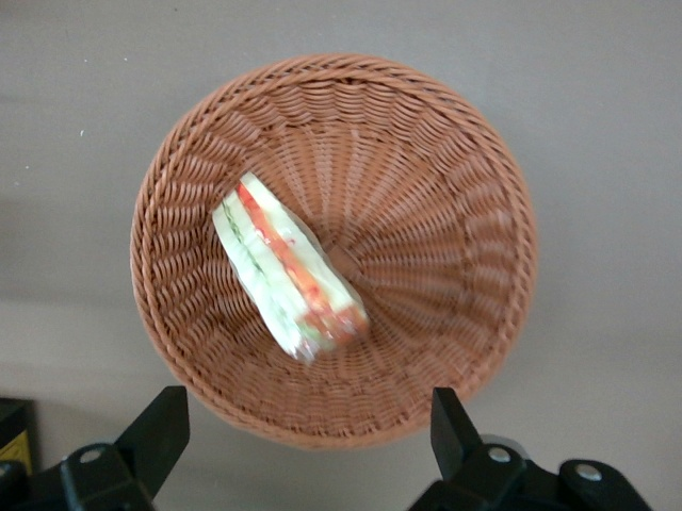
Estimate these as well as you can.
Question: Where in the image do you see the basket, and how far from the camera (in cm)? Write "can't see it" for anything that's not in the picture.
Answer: [490, 213], 30.6 centimetres

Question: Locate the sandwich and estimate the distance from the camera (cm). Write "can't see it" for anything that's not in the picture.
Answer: [288, 272], 25.0 centimetres

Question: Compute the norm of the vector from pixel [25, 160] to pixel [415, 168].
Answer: Looks like 31.8 centimetres.

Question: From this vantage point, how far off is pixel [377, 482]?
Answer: Looks like 40.1 centimetres.

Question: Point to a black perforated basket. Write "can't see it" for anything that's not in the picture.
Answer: can't see it

